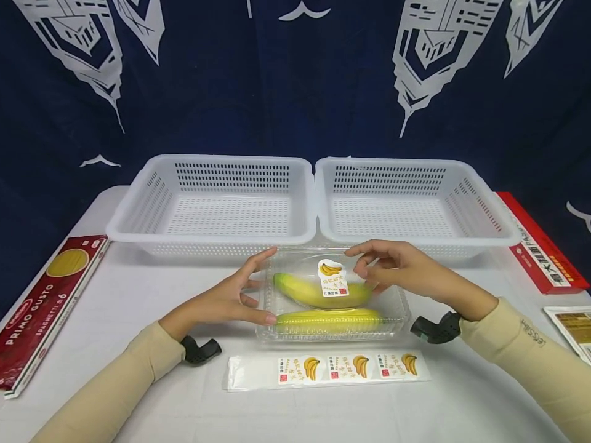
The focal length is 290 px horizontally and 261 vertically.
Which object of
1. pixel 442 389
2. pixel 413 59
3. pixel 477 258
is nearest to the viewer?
pixel 442 389

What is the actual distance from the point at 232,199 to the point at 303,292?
314 mm

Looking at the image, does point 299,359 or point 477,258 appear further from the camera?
point 477,258

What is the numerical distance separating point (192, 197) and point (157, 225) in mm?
113

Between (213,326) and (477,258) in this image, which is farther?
(477,258)

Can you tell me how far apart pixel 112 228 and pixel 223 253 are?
0.187 m

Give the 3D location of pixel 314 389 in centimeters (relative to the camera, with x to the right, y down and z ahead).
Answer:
(2.6, 25.9, 40.6)

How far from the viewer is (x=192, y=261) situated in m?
0.568

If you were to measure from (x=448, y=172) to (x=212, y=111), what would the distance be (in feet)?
1.734

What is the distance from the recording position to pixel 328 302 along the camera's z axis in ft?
1.580

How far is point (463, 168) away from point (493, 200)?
4.39 inches

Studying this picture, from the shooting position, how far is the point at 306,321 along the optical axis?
40.2 cm

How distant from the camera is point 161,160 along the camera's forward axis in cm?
62.9

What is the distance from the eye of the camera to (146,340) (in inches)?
14.08

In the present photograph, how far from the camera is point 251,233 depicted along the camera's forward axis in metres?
0.619

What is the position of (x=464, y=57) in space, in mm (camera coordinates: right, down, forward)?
(272, -293, 469)

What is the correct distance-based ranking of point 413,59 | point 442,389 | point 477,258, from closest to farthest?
1. point 442,389
2. point 413,59
3. point 477,258

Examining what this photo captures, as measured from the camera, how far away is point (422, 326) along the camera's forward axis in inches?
14.55

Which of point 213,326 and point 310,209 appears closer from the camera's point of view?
point 213,326

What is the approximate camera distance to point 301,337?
0.408 m

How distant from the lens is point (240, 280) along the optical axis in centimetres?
42.9

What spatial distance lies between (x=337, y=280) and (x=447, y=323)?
6.11 inches

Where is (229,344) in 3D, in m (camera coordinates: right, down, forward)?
(-0.102, 0.213, 0.456)
